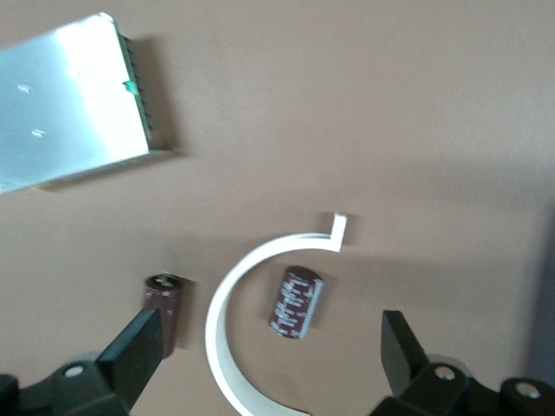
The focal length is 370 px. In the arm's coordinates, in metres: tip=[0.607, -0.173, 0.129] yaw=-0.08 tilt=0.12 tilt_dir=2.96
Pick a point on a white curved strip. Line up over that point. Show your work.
White curved strip: at (241, 394)
Going straight down, the gripper lands at: (303, 254)
Gap right in the image ≈ -0.050 m
Gap up in the image ≈ -0.110 m
Image right, in the arm's axes = (cos(yaw), sin(yaw)) = (cos(-0.08), sin(-0.08)) = (0.997, -0.080)
Image up, in the arm's axes = (-sin(yaw), cos(yaw)) = (0.080, 0.997)
Move = gap right × image right + gap up × image up = -0.050 × (0.997, -0.080) + (-0.110) × (0.080, 0.997) = (-0.059, -0.106) m
New position = tip + move = (0.607, -0.173) + (-0.059, -0.106) = (0.548, -0.279) m
Distance to move = √((-0.059)² + (-0.106)²) = 0.121 m
Lined up to begin with (within 0.02 m)? 0.121 ≥ 0.02, so no
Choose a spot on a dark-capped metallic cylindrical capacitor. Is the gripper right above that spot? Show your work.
Dark-capped metallic cylindrical capacitor: at (302, 283)
Going straight down, the gripper lands at: (303, 254)
Gap right in the image ≈ 0.002 m
Gap up in the image ≈ -0.013 m
Image right, in the arm's axes = (cos(yaw), sin(yaw)) = (cos(-0.08), sin(-0.08)) = (0.997, -0.080)
Image up, in the arm's axes = (-sin(yaw), cos(yaw)) = (0.080, 0.997)
Move = gap right × image right + gap up × image up = 0.002 × (0.997, -0.080) + (-0.013) × (0.080, 0.997) = (0.001, -0.013) m
New position = tip + move = (0.607, -0.173) + (0.001, -0.013) = (0.608, -0.186) m
Distance to move = √(0.001² + (-0.013)²) = 0.013 m
Lined up (within 0.02 m)? 0.013 < 0.02, so yes
